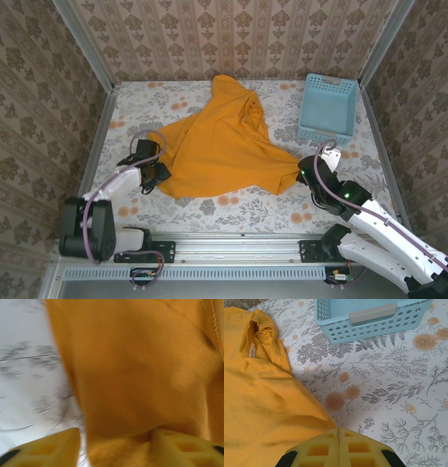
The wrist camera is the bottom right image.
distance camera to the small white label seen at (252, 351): 35.6 cm
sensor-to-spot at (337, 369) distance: 30.0 cm
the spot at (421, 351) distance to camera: 26.5 cm
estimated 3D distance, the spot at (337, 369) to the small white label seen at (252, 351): 23.6 cm
